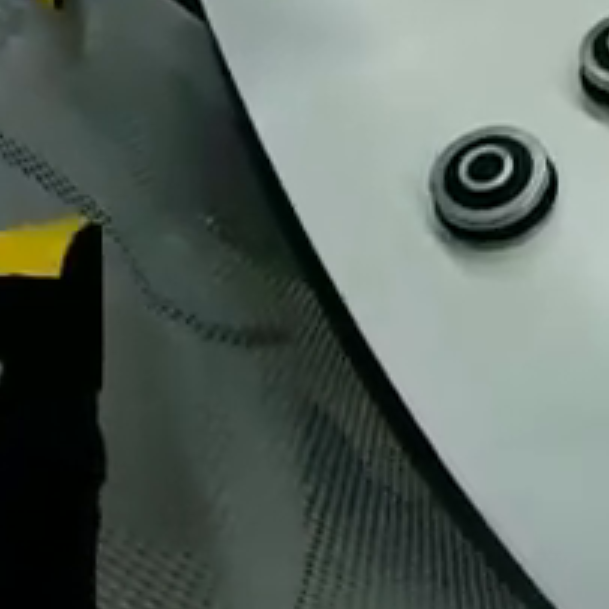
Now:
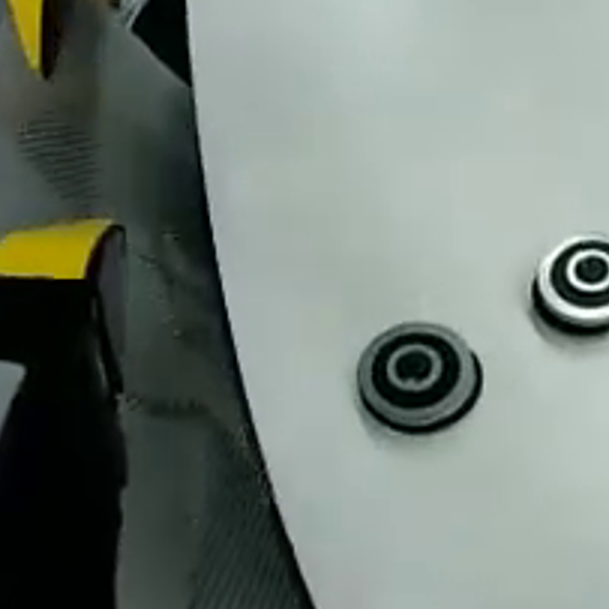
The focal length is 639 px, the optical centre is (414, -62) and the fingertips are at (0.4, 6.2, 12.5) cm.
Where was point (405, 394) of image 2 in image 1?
[481, 195]
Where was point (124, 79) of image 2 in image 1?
[139, 19]
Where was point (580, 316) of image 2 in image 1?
out of view
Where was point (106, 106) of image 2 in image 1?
[126, 42]
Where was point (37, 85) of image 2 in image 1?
[57, 21]
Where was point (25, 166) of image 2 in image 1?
[59, 91]
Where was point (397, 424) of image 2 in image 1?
[475, 232]
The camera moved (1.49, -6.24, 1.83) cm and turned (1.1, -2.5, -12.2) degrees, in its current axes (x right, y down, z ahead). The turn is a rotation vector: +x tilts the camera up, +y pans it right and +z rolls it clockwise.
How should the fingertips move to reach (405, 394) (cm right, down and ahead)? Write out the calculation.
Same point in image 1: (481, 195)
Lens distortion: too large to triangulate
Depth by eye ≈ 17.6 cm
Right of the camera ≈ -0.3 cm
Down from the camera ≈ 15.4 cm
Offset = (right, down, depth) - fingertips = (-0.3, 15.4, 17.6) - (0.4, 6.2, 12.5) = (-0.7, 9.2, 5.1) cm
Between the fingers? no
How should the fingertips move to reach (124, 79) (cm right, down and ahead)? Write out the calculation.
Same point in image 1: (139, 19)
Lens distortion: too large to triangulate
Depth by eye ≈ 32.8 cm
Right of the camera ≈ -16.4 cm
Down from the camera ≈ 8.0 cm
Offset = (right, down, depth) - fingertips = (-16.4, 8.0, 32.8) - (0.4, 6.2, 12.5) = (-16.8, 1.8, 20.3) cm
Between the fingers? no
